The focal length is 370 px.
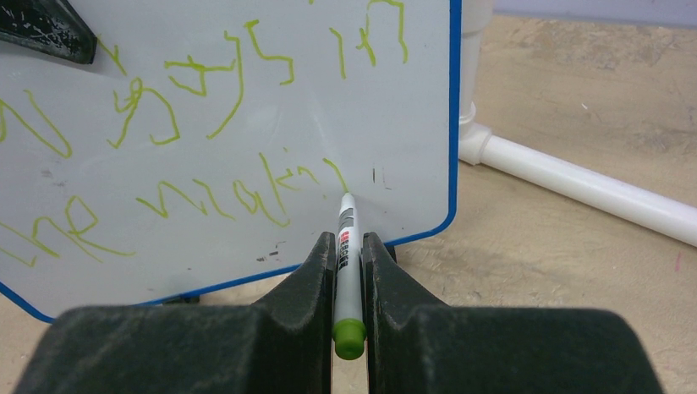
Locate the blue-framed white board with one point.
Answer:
[413,120]

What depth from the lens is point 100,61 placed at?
0.15 meters

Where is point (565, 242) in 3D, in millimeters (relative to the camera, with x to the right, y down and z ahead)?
(164, 34, 273)

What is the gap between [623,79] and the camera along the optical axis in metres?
0.36

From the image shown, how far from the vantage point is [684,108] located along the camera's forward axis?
330mm

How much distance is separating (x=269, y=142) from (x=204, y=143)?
32mm

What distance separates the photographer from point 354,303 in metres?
0.11

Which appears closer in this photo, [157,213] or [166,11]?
[166,11]

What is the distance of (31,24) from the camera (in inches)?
5.47

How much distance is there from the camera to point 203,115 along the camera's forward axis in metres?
0.17

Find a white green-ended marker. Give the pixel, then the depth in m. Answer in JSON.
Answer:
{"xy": [346, 215], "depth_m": 0.183}

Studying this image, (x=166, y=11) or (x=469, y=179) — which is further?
(x=469, y=179)

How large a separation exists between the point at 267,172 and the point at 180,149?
0.145 ft

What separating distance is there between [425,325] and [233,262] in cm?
21.7

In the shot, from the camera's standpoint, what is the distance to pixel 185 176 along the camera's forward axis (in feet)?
0.63

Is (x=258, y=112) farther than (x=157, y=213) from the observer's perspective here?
No

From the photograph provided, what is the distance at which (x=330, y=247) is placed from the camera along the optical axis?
0.447 ft

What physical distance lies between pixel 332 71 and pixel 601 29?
39.7cm

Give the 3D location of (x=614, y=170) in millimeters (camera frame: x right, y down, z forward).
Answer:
(224, -22, 302)
